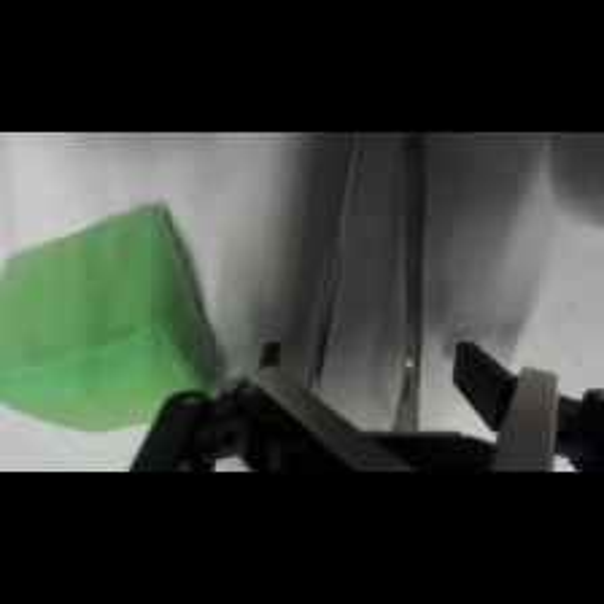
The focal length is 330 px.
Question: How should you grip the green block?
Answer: Gently, by two opposite sides

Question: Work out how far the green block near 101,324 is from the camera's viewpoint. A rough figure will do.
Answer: I'd estimate 13 cm.

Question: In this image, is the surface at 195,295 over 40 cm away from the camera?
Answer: No

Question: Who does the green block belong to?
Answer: I can't tell from the photo

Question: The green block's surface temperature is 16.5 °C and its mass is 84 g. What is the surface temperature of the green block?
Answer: 16.5 °C

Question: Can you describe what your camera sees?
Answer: A green block with soft-looking sides sits at the left on a pale surface. Two long, thin, shiny strips run down the middle, and part of a rounded grey object shows at the upper right. My dark and grey gripper fingers are at the bottom, and the picture is a bit blurry.

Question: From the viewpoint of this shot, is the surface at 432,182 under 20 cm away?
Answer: Yes

